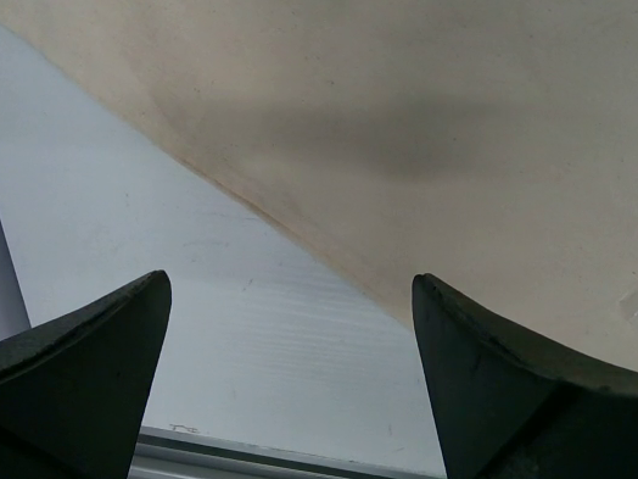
the point at (104, 20) camera distance: 8 inches
distance camera to the point at (419, 145): 8 inches
farther item, the point at (85, 373) vs the point at (66, 154): the point at (66, 154)
the point at (78, 239) depth estimate: 10 inches
